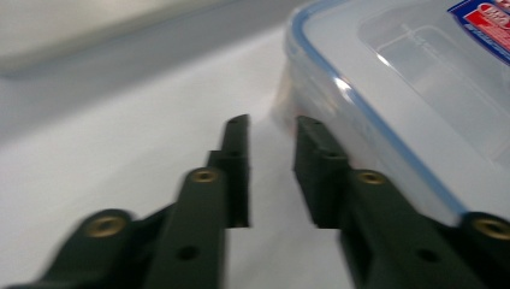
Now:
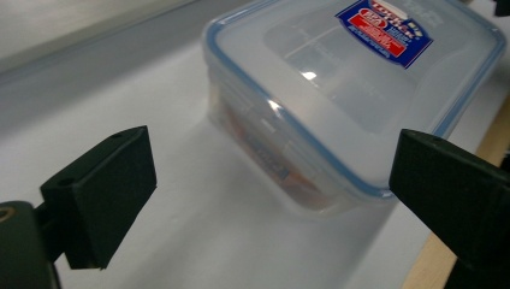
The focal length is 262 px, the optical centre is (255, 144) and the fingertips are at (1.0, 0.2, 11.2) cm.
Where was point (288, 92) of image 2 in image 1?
[378, 91]
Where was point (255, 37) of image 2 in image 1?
[347, 29]
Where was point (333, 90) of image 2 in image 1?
[434, 94]
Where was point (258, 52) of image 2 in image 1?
[349, 46]
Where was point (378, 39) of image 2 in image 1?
[504, 42]
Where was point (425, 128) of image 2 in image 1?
out of view
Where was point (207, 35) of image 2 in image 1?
[293, 24]
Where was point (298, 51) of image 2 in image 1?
[398, 47]
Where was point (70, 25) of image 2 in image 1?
[143, 7]
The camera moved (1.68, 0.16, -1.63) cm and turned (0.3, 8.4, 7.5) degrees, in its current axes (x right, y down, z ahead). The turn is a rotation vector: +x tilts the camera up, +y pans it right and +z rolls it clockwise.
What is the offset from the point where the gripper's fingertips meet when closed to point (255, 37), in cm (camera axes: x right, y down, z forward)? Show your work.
In image 1: (347, 29)
Lens distortion: small
With the camera's turn undone = (347, 29) rotated by (-0.3, -8.4, -7.5) degrees = (291, 26)
Disparity in x = 291 − 255 = 36 px
Pixels from centre = 291 − 255 = 36 px
Depth = (focal length × move right − pixels from centre × move ahead) / disparity = (262 × 1.68 − 36 × (-1.63)) / 36 = (440.16 − (-58.68)) / 36 = 498.84 / 36 = 13.9 cm
Right of the camera = (x − centre x) × depth / focal length = (255 − 255) × 13.9 / 262 = 0.0 cm
Down from the camera = (y − centre y) × depth / focal length = (37 − 144) × 13.9 / 262 = -5.7 cm
Offset = (right, down, depth) − fingertips = (0.0, -5.7, 13.9) − (1.0, 0.2, 11.2) = (-1.0, -5.9, 2.7) cm
Between the fingers? no
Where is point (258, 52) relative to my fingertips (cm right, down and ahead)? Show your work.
In image 1: (349, 46)
Lens distortion: small
With the camera's turn undone = (349, 46) rotated by (-0.3, -8.4, -7.5) degrees = (295, 43)
Disparity in x = 295 − 258 = 37 px
Pixels from centre = 295 − 255 = 40 px
Depth = (focal length × move right − pixels from centre × move ahead) / disparity = (262 × 1.68 − 40 × (-1.63)) / 37 = (440.16 − (-65.2)) / 37 = 505.36 / 37 = 13.7 cm
Right of the camera = (x − centre x) × depth / focal length = (258 − 255) × 13.7 / 262 = 0.2 cm
Down from the camera = (y − centre y) × depth / focal length = (52 − 144) × 13.7 / 262 = -4.8 cm
Offset = (right, down, depth) − fingertips = (0.2, -4.8, 13.7) − (1.0, 0.2, 11.2) = (-0.8, -5.0, 2.5) cm
Between the fingers? no
